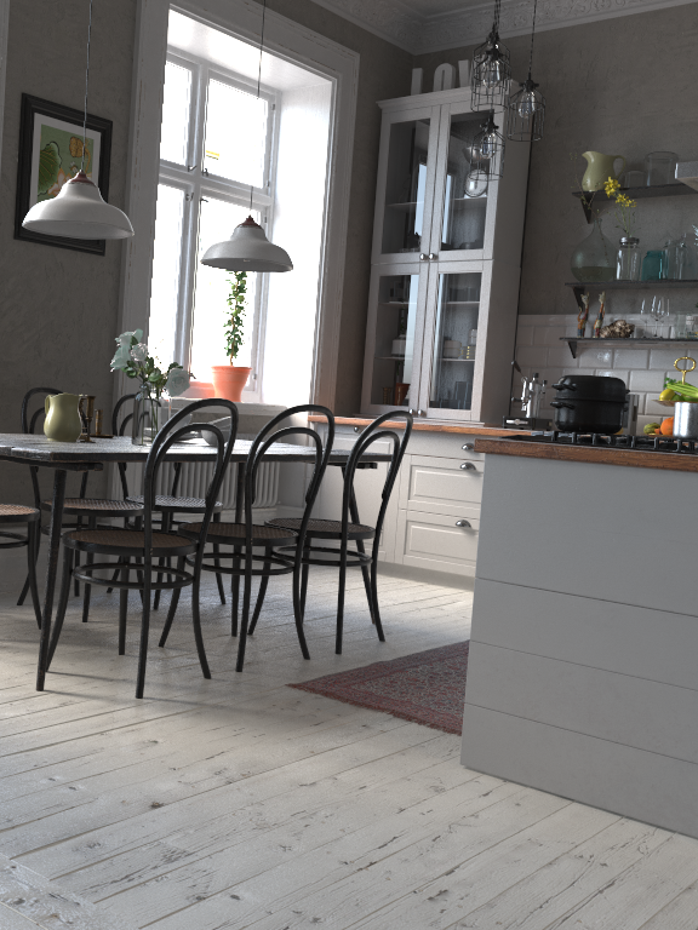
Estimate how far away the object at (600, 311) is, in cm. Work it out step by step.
Endpoints: (604, 291), (594, 337)
True size ~ 25.5 cm
Size in pixels = sqrt((604 - 594)**2 + (337 - 291)**2) = 47 px
Focal length ~ 1070 px
Depth = focal length * true size / size in pixels = 1070 * 25.5 / 47 = 580.5 cm
